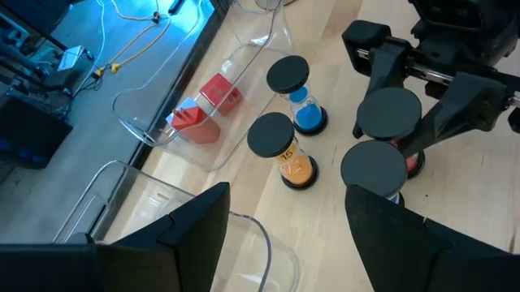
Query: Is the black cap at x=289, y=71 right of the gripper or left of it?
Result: Right.
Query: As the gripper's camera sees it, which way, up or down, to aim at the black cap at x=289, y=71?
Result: Up.
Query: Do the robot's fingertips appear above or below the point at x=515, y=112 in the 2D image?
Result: Below.
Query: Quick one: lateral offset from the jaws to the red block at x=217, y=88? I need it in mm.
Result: Left: 84mm.
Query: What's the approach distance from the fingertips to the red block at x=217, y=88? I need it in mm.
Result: 333mm.
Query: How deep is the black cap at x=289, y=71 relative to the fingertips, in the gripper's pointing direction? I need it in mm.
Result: 190mm.
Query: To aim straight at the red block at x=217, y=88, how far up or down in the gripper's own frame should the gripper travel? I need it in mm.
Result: Up: 3mm.
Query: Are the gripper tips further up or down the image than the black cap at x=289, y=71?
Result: Down.
